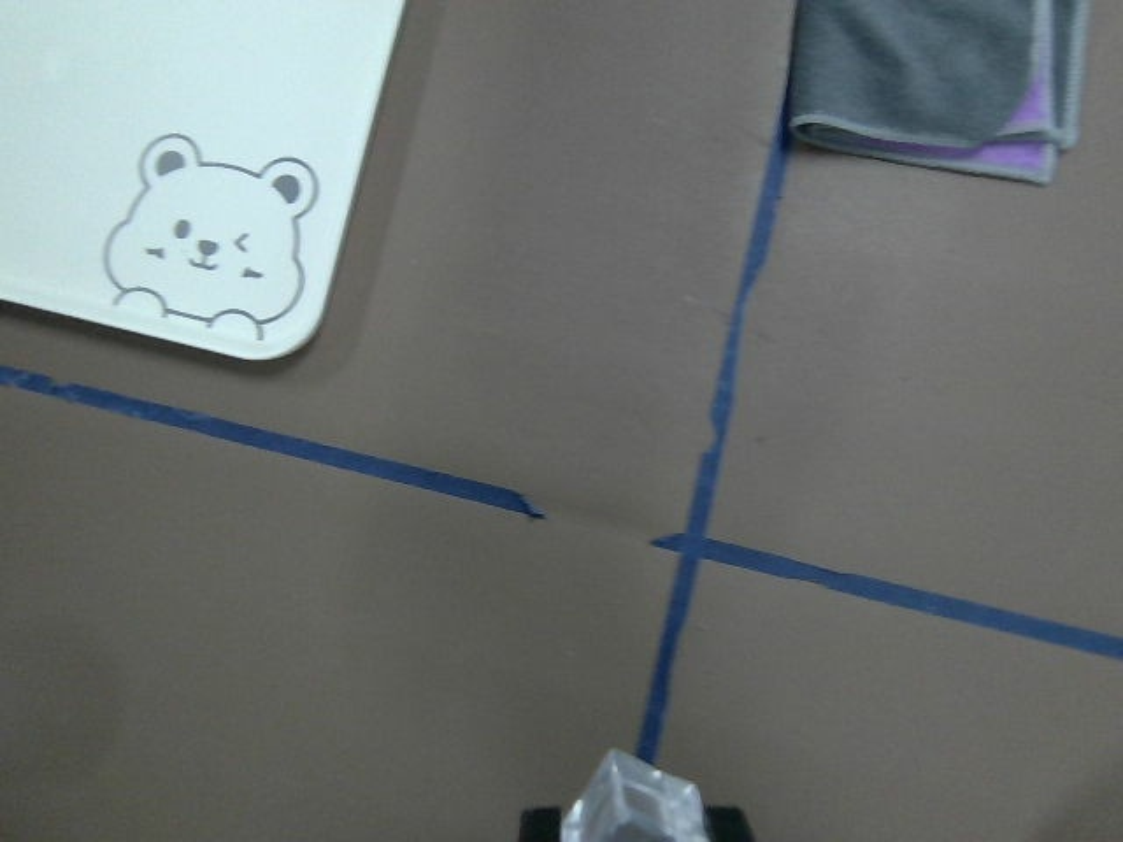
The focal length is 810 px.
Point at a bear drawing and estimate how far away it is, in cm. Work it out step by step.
Position in the image: (204, 246)
Edge pixels: (191, 318), (228, 166)
Size in pixels = √((228 - 191)² + (318 - 166)²) = 156 px
Real size ≈ 8.4 cm
Distance from the camera = focal length × real size / size in pixels = 810 × 8.4 / 156 = 43.6 cm
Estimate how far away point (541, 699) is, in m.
0.39
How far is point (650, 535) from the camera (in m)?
0.39
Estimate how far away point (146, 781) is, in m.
0.41
